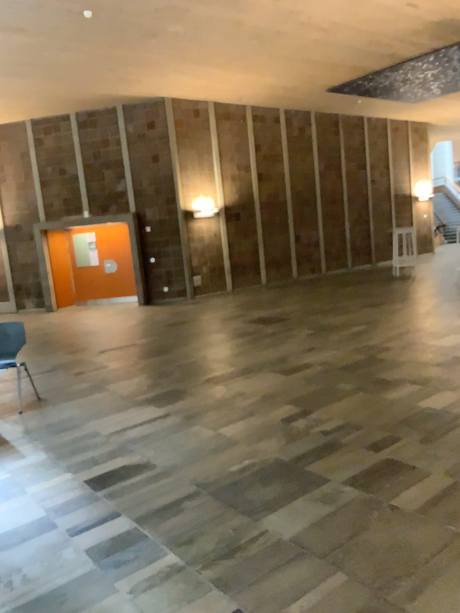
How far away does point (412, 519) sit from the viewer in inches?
99.4

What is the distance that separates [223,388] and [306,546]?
2584 mm

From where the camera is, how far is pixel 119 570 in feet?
7.71

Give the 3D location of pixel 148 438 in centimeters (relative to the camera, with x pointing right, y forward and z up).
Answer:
(-62, 387, -100)

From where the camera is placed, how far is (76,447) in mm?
3811

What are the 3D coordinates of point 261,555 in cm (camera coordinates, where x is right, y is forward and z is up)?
(14, 236, -115)

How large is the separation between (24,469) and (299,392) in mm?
2322

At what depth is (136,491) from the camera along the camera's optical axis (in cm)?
307

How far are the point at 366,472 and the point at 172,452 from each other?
1323 mm

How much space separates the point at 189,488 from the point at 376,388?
7.04ft

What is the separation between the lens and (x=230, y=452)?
3.49 m

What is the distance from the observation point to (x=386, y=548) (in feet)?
7.63

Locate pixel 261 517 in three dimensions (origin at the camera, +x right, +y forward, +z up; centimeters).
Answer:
(16, 267, -111)

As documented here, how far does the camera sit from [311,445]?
348 centimetres

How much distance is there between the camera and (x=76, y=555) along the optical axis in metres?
2.48

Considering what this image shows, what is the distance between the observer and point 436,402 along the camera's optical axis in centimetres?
402
